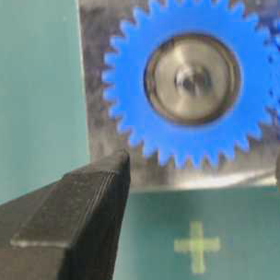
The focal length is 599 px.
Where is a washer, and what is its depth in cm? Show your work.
Pixel: (163, 85)
Edge pixels: (144, 79), (240, 79)
Size in the image = 240 − 144 = 96 px
True size ≈ 3.5 cm
Depth = focal length × true size ÷ size in the image = 599 × 3.5 ÷ 96 = 21.8 cm
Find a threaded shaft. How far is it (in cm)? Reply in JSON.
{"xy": [193, 81], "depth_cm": 20.1}
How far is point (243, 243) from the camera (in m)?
0.293
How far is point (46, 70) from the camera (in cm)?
27.8
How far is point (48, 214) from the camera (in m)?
0.103
